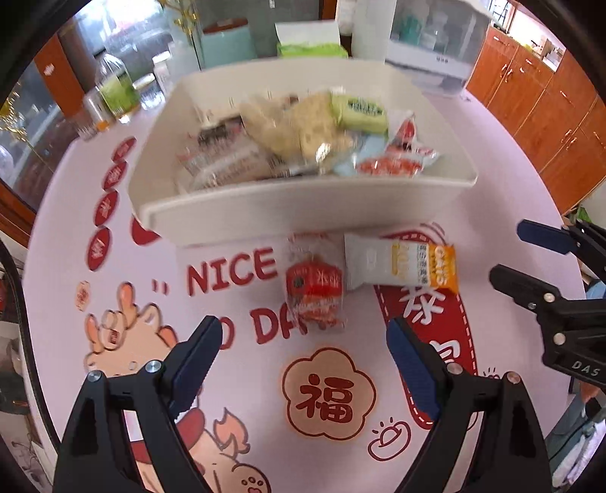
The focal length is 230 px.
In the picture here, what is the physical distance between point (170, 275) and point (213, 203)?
4.37 inches

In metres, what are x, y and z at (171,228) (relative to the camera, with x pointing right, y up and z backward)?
(-0.112, 0.025, -0.178)

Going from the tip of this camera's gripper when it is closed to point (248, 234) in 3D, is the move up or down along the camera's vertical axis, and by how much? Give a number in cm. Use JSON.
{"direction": "up", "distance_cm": 5.6}

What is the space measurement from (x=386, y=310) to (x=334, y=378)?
7.8cm

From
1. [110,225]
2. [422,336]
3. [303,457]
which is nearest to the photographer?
[303,457]

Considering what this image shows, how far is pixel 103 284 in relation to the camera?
20.8 centimetres

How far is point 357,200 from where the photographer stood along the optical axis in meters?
0.175

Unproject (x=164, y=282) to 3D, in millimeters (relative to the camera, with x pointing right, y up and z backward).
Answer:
(-142, -26, -211)

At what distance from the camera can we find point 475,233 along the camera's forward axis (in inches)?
9.23

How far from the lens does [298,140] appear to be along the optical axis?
21.0 cm

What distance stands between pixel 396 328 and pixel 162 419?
0.330ft

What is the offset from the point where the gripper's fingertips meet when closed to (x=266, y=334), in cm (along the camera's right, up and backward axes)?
(-3.1, -3.3, -6.5)

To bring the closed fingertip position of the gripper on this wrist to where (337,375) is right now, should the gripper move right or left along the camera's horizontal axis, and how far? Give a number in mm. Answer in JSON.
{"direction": "right", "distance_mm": 32}

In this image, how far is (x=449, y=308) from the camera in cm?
20.2

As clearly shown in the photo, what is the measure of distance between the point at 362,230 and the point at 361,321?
3.57 inches

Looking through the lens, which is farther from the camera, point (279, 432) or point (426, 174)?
point (426, 174)

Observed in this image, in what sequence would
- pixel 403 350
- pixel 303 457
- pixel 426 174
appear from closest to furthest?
1. pixel 403 350
2. pixel 303 457
3. pixel 426 174

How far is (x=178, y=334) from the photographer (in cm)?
19.3

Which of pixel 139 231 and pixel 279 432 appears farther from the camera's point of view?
pixel 139 231

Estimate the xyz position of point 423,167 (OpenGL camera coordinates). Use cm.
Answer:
(13.0, 9.5, -21.0)

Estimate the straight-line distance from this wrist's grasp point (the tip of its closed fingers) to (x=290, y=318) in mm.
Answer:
74

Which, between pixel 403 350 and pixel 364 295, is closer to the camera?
pixel 403 350

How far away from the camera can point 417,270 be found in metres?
0.198

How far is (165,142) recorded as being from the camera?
0.687 feet

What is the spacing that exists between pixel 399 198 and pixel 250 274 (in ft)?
0.489

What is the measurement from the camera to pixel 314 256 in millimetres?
206

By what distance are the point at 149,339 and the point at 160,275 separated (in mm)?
69
